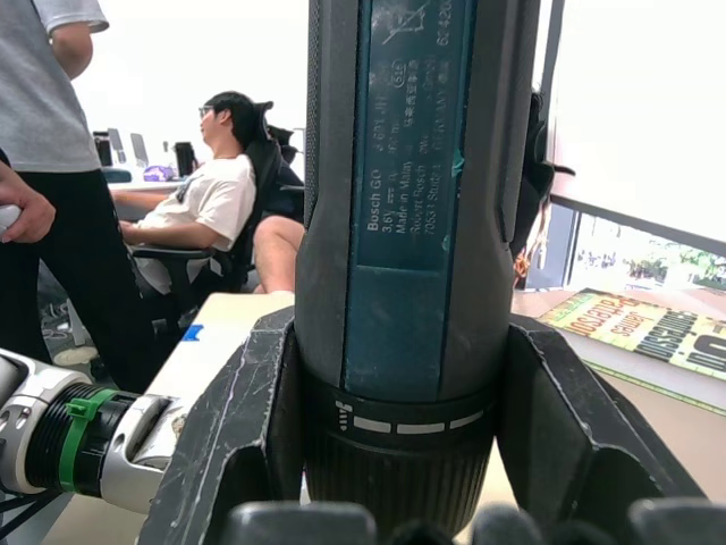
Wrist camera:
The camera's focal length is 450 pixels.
camera-to-pixel <693, 353> minus camera-to-pixel <440, 144>? Tell me briefly.
Answer: Something like 38 centimetres.
Estimate the distance between the camera and pixel <347, 124>. Answer in a sentence.
Answer: It's 6 centimetres away.
Tell me the distance between the camera and pixel <430, 150>. Answer in a sentence.
Answer: It's roughly 6 centimetres from the lens.
How far from the camera would you say pixel <464, 312> is? Answer in a sentence.
Answer: It's 7 centimetres away.
How far does the camera sit from pixel <442, 268>? Tell me briefly.
Answer: Depth: 6 centimetres.
How far is pixel <564, 379> from me, looking through this camera? Answer in a sentence.
Answer: That's 6 centimetres.
